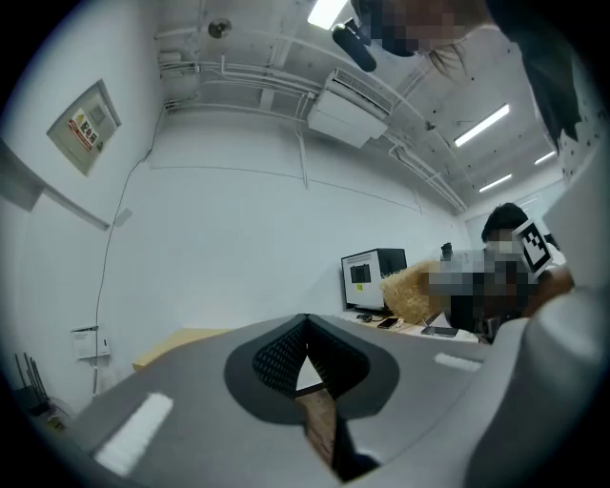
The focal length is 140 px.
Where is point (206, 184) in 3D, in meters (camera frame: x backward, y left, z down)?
(-1.095, 0.884, -0.534)

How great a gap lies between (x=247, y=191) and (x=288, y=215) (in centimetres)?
44.3

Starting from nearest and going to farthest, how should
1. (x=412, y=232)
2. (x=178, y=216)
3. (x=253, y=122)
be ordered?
(x=178, y=216), (x=253, y=122), (x=412, y=232)

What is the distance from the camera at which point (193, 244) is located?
0.959m

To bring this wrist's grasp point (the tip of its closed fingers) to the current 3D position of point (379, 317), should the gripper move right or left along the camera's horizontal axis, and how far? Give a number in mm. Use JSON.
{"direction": "right", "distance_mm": 493}

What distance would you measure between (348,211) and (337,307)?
1.041m

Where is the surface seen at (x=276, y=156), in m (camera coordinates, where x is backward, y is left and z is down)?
(-1.426, 0.304, -0.956)

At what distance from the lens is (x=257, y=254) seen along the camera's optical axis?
1.125 meters

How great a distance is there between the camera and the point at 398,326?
24.89 inches

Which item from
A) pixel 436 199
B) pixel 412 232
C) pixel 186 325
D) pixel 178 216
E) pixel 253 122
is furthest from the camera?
pixel 436 199

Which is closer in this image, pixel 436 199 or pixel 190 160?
pixel 190 160

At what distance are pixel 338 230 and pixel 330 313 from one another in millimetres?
821

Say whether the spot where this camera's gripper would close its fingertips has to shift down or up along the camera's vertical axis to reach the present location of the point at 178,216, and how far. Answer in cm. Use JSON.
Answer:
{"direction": "up", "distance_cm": 27.4}

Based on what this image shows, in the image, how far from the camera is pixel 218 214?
3.545ft

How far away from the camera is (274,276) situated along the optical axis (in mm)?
1126

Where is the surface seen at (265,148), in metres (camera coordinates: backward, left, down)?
(-1.403, 0.436, -1.066)

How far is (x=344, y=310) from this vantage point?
1272 millimetres

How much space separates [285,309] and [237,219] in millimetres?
836

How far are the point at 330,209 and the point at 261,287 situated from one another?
3.366 feet

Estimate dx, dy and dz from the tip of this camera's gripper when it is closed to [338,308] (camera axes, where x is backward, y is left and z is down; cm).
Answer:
(-114.6, -31.1, 55.3)

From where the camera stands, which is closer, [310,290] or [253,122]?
[310,290]

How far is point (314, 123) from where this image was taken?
143.3 cm

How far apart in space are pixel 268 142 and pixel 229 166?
0.570 m

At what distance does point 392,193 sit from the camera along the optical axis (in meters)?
2.057

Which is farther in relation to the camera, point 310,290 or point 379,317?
point 310,290

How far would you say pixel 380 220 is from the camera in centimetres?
176.2

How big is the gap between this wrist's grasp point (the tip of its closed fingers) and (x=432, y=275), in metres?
0.161
